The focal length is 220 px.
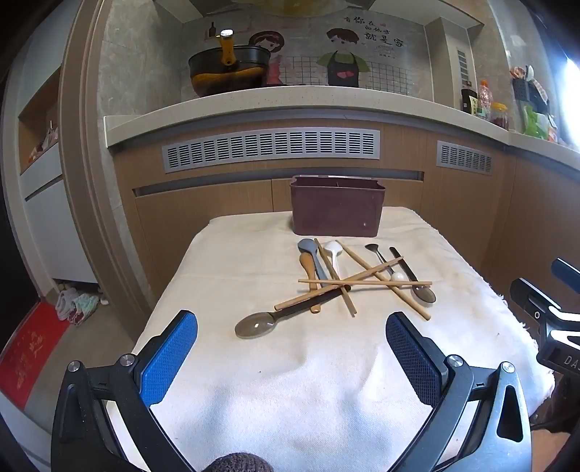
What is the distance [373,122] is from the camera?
48.7 centimetres

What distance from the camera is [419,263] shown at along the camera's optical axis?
0.344m

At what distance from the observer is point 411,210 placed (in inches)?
23.42

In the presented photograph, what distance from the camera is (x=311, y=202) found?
1.378 ft

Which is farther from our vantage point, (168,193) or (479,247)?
(479,247)

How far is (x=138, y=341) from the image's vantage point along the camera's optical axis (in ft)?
0.740

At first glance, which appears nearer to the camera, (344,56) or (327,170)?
(327,170)

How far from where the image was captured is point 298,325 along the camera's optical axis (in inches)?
9.95

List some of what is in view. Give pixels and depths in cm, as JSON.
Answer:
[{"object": "wooden spoon", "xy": [306, 263], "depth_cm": 36.0}, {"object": "white spoon", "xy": [333, 248], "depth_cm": 38.6}, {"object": "cream cloth", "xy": [253, 363], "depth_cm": 20.6}, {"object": "dark brown divided holder", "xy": [336, 205], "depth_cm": 41.6}, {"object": "pot", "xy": [228, 71], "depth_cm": 53.4}]

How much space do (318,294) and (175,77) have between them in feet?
3.960

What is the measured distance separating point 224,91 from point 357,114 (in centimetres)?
45.6

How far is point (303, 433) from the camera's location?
13.8cm

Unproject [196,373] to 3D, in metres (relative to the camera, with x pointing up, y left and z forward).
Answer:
(-0.133, 0.099, 0.189)

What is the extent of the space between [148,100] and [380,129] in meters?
0.863

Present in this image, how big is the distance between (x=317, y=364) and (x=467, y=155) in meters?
0.739

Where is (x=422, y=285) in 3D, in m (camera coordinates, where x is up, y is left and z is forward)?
(-0.060, -0.197, 0.289)

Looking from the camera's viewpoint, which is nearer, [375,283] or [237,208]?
[375,283]

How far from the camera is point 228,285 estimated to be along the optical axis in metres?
0.326
